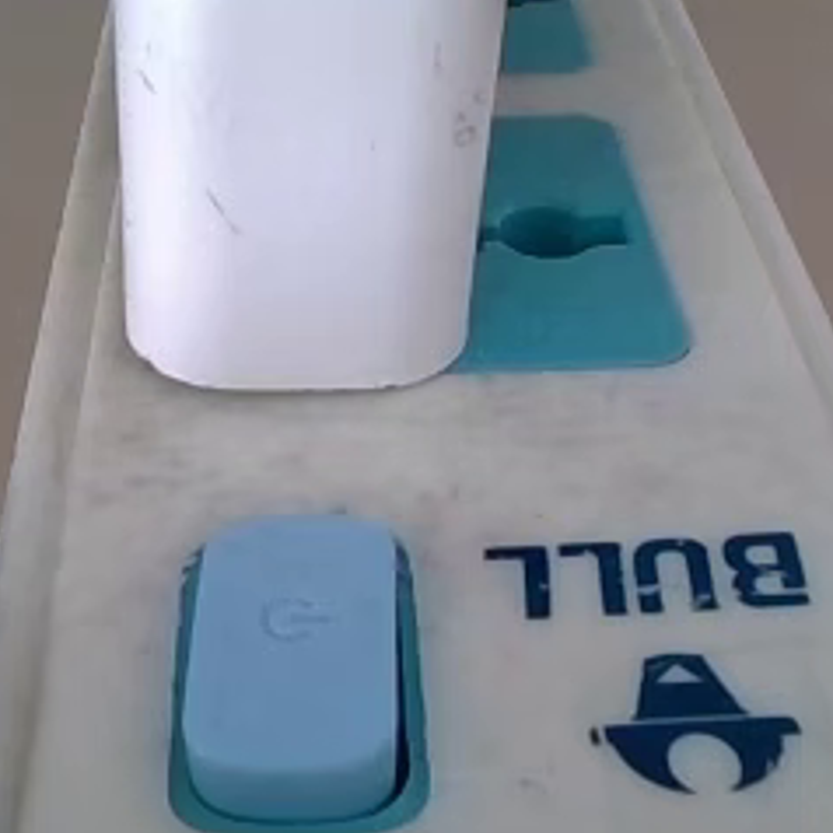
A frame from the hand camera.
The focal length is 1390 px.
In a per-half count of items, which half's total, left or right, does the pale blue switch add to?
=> left
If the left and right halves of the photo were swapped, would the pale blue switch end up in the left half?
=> no
